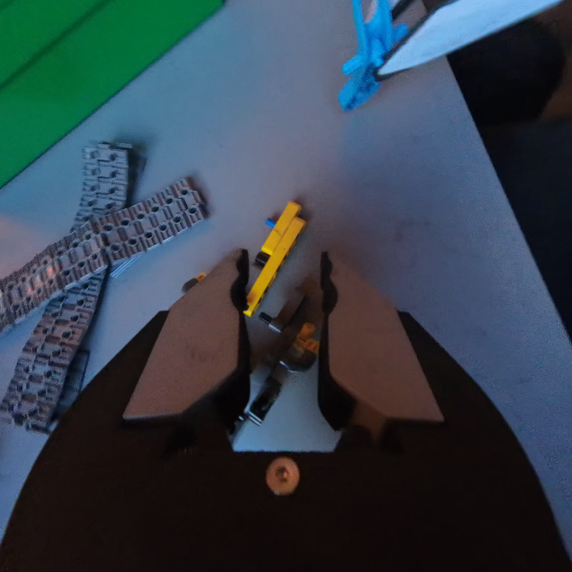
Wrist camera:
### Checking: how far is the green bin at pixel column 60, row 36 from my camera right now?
17.8cm

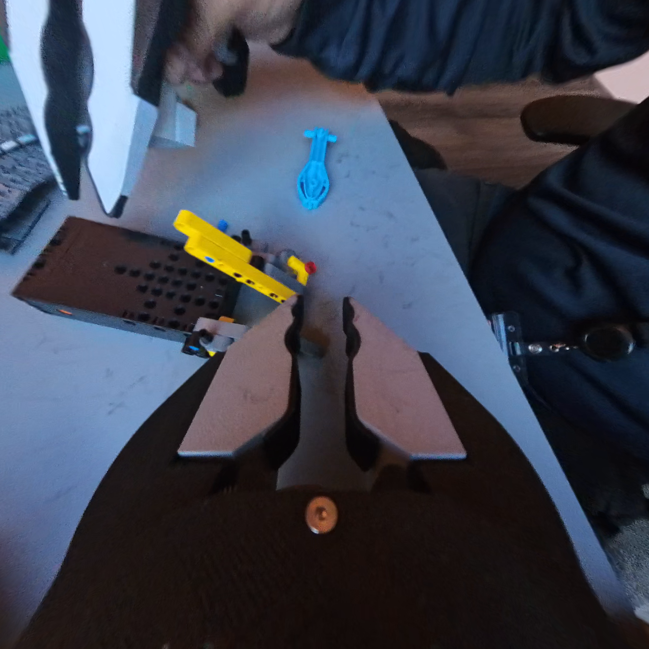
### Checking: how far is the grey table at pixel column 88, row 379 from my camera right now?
15.5cm

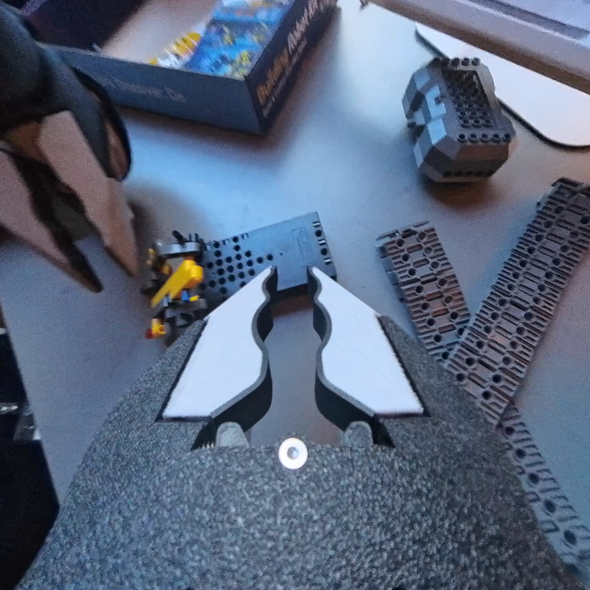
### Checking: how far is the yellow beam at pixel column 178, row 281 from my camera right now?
16.9cm

